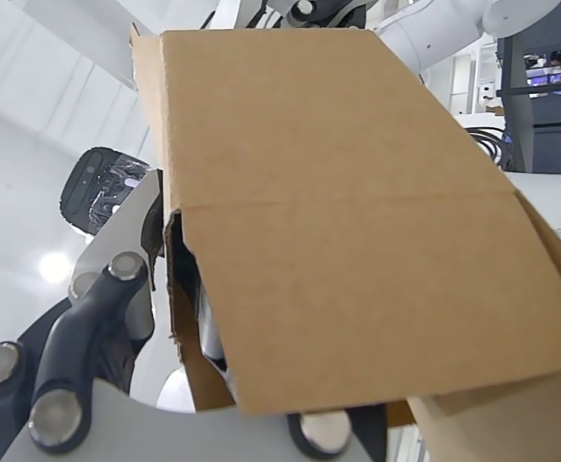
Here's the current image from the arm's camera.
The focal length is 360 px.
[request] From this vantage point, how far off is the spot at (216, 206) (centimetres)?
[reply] Around 8.1 cm
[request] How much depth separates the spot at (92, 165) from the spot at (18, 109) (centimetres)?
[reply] Around 269.7 cm
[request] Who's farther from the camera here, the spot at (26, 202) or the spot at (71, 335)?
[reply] The spot at (26, 202)
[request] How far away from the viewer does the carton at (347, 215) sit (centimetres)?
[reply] Around 8.6 cm
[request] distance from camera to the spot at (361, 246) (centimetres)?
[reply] Around 8.3 cm
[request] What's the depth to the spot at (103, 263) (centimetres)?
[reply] Around 8.6 cm
